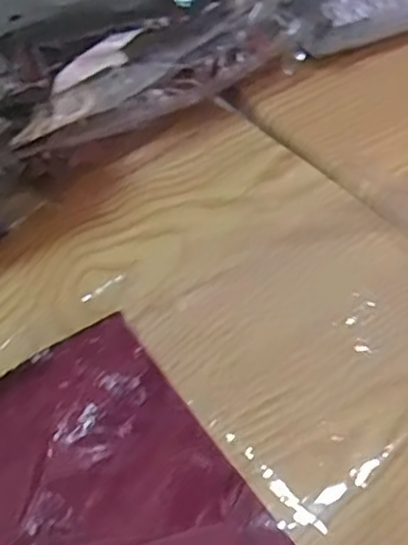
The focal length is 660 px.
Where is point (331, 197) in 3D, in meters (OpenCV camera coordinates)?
(0.097, -0.056, 0.500)

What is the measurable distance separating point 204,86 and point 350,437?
0.313 m

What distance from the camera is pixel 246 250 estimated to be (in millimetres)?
463

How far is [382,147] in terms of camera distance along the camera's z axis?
1.720 ft

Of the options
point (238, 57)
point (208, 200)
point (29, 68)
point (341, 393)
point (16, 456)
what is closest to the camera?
point (16, 456)

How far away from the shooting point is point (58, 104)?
18.69 inches

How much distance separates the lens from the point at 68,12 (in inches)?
18.09

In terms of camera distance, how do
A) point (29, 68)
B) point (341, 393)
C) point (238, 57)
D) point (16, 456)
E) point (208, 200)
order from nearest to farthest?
point (16, 456), point (341, 393), point (29, 68), point (208, 200), point (238, 57)

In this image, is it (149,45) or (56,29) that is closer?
(56,29)

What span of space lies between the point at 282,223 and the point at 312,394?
0.143 meters

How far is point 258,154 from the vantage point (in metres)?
0.535

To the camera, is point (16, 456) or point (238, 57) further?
point (238, 57)

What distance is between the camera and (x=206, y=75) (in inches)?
21.67

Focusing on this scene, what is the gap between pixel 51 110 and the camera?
0.473 meters

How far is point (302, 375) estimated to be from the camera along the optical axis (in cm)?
40.2

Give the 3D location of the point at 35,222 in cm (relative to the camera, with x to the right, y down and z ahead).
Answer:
(-11.9, -3.4, 48.3)

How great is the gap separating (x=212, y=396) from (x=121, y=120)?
23.4 cm

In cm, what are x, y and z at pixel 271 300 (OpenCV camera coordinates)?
(4.5, 1.9, 43.9)

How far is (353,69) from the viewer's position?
0.598 metres

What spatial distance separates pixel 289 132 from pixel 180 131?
3.49 inches

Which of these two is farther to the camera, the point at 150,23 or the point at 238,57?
the point at 238,57

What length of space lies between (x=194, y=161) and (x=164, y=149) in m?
0.028

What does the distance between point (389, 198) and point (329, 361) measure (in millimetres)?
155
